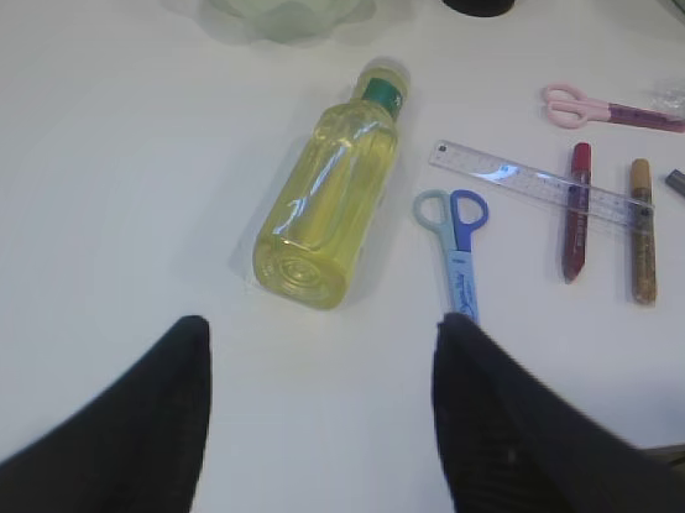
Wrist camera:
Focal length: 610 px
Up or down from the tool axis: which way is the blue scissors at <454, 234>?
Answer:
down
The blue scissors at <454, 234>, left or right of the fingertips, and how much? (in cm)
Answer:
right 9.6
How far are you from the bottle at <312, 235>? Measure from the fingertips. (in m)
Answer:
0.232
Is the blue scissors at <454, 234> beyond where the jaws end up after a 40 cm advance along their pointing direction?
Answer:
No.
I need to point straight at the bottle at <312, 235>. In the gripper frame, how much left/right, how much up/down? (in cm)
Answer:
left 0.3, down 7.5
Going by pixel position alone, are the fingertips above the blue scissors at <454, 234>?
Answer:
No.
